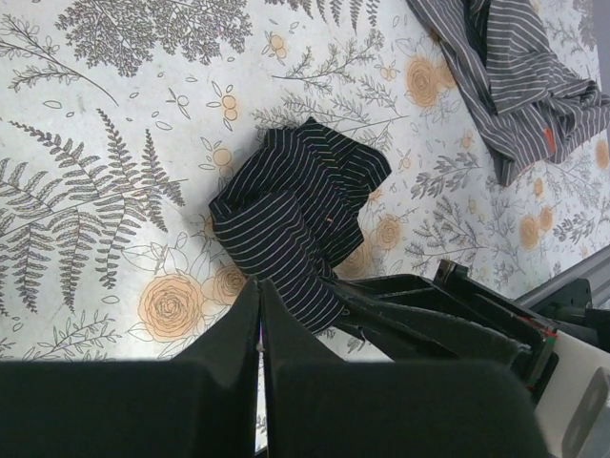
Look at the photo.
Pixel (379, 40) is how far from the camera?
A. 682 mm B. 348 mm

B

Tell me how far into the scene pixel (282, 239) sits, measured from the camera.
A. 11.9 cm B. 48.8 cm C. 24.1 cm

C

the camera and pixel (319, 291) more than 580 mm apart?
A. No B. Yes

A

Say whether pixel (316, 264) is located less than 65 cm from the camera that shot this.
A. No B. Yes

B

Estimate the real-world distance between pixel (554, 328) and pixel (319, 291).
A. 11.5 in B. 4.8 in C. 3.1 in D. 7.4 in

B

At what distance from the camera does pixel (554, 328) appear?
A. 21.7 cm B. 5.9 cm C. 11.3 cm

A

